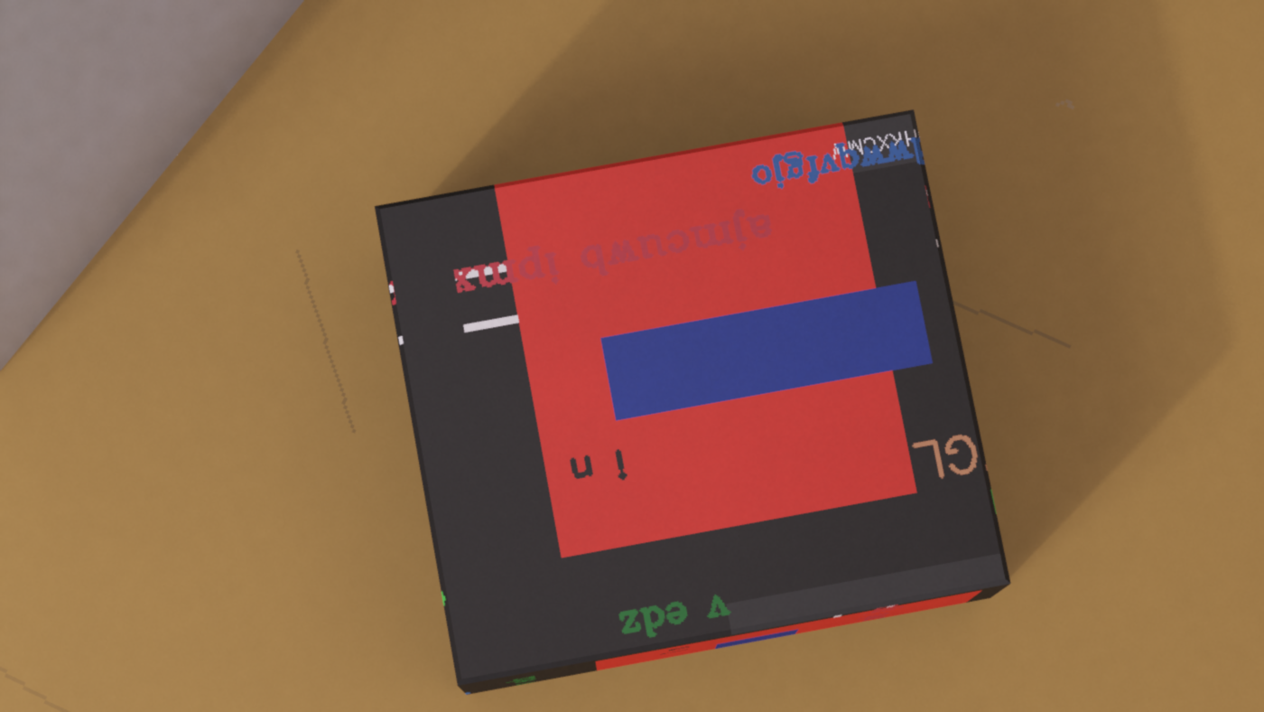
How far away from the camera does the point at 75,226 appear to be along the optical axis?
18.35 inches

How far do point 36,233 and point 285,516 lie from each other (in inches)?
2.45

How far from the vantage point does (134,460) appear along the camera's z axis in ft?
1.575

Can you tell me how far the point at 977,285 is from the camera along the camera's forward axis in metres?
0.485

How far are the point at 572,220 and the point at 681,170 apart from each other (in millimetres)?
18

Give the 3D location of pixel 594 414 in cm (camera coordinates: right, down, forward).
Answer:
(-0.6, 0.9, 45.4)

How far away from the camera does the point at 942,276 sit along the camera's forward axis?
457 millimetres

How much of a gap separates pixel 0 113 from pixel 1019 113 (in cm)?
17.2

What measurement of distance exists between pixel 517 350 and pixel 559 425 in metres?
0.013

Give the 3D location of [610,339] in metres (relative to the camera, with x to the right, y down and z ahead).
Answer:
(-0.003, -0.003, 0.456)

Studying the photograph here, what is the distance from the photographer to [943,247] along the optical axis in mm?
486

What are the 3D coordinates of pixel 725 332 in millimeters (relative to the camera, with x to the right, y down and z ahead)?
(14, -4, 456)

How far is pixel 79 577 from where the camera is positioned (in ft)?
1.565

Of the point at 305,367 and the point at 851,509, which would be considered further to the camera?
the point at 305,367

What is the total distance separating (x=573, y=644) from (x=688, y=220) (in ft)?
0.220

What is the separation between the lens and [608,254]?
1.502 ft

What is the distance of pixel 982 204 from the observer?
48.7cm

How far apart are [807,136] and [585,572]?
0.075m

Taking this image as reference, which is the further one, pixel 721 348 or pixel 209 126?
pixel 209 126

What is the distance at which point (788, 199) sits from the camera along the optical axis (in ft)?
1.507
